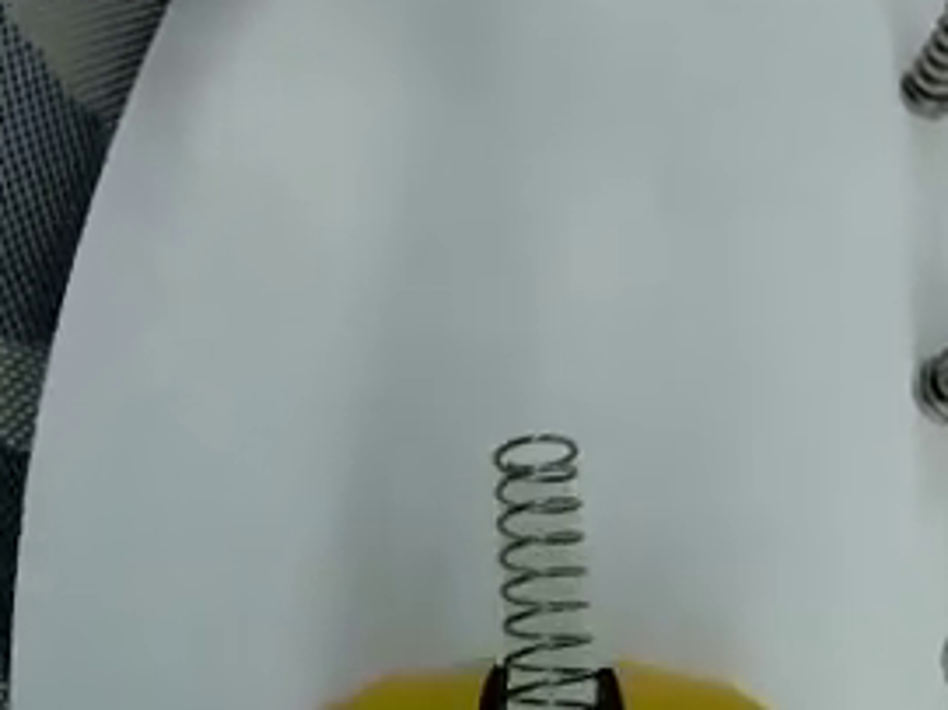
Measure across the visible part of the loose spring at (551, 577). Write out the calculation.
Actual size ~ 1.8 cm
Edge pixels: (500, 581), (584, 576)
Size in the image = sqrt((584 - 500)**2 + (581 - 576)**2) = 84 px
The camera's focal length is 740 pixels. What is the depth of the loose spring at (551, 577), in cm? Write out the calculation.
Distance from the camera = focal length * actual size / size in the image = 740 * 1.8 / 84 = 15.9 cm
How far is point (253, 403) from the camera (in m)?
0.169
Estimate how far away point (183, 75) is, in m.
0.203
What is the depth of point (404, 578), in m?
0.155
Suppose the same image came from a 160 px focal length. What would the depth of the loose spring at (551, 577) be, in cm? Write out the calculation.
Distance from the camera = focal length * actual size / size in the image = 160 * 1.8 / 84 = 3.4 cm
